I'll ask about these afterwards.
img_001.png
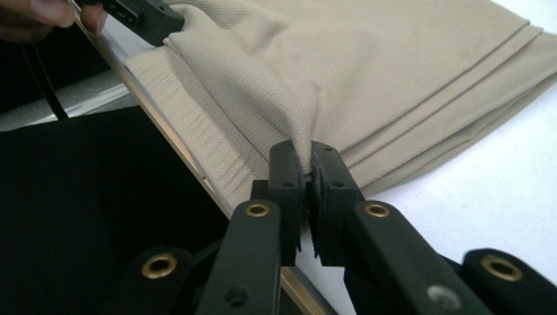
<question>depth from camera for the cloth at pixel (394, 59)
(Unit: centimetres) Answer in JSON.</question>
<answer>{"estimate_cm": 16.2}</answer>
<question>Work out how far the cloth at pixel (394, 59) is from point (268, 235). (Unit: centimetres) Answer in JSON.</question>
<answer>{"estimate_cm": 14.2}</answer>
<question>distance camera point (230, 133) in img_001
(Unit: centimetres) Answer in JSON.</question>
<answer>{"estimate_cm": 12.1}</answer>
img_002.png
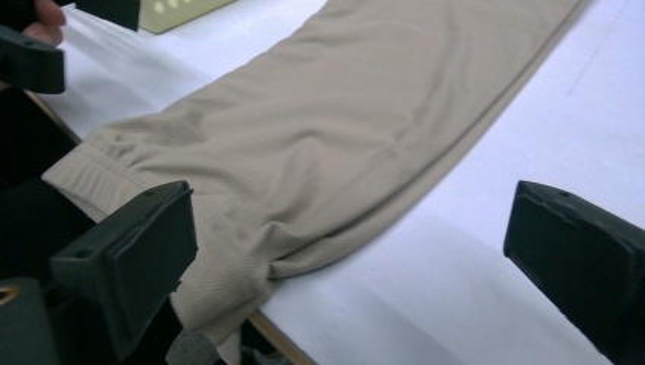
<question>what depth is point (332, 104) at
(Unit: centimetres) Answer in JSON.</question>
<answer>{"estimate_cm": 21.6}</answer>
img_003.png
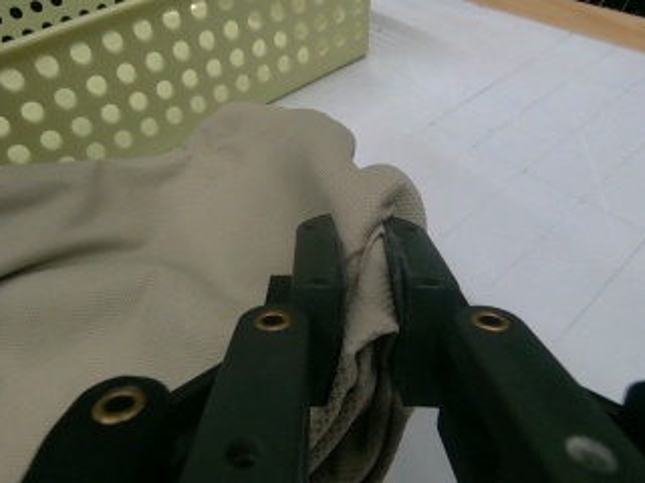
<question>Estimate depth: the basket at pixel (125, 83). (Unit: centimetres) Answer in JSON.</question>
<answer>{"estimate_cm": 21.2}</answer>
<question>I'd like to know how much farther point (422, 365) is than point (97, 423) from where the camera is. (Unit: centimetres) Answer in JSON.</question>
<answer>{"estimate_cm": 2.5}</answer>
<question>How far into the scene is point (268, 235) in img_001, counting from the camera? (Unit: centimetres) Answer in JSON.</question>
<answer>{"estimate_cm": 6.2}</answer>
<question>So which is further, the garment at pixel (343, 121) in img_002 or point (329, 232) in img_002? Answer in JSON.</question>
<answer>{"estimate": "garment at pixel (343, 121) in img_002"}</answer>
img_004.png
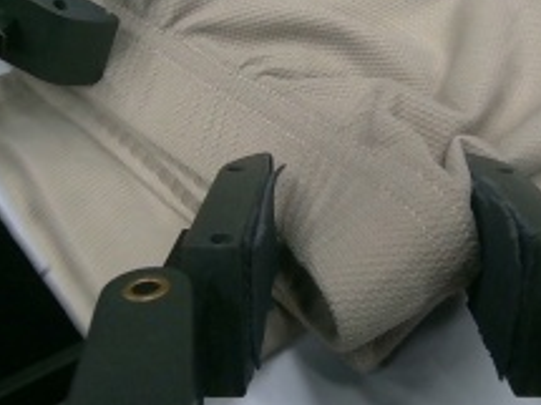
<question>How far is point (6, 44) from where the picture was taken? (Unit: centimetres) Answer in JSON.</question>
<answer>{"estimate_cm": 10.7}</answer>
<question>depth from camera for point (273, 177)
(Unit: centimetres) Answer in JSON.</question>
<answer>{"estimate_cm": 9.1}</answer>
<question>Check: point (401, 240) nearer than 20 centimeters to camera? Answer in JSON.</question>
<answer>{"estimate": true}</answer>
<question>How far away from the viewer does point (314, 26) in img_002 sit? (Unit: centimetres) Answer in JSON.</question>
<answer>{"estimate_cm": 29.5}</answer>
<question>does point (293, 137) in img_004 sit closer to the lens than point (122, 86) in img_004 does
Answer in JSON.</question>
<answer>{"estimate": true}</answer>
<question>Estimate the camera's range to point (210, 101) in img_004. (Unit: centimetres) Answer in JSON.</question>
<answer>{"estimate_cm": 11.4}</answer>
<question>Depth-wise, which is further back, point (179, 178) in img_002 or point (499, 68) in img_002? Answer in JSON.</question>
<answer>{"estimate": "point (499, 68) in img_002"}</answer>
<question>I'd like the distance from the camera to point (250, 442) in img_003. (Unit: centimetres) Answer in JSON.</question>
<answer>{"estimate_cm": 4.9}</answer>
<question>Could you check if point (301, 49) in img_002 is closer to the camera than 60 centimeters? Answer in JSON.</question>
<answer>{"estimate": true}</answer>
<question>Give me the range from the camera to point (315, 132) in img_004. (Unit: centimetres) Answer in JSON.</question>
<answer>{"estimate_cm": 10.1}</answer>
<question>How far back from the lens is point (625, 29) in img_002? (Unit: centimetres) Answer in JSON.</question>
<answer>{"estimate_cm": 25.5}</answer>
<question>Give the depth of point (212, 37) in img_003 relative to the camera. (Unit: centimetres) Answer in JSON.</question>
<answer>{"estimate_cm": 22.7}</answer>
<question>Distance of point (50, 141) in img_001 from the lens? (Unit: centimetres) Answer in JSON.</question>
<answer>{"estimate_cm": 24.1}</answer>
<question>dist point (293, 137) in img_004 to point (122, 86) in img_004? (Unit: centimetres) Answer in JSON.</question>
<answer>{"estimate_cm": 4.6}</answer>
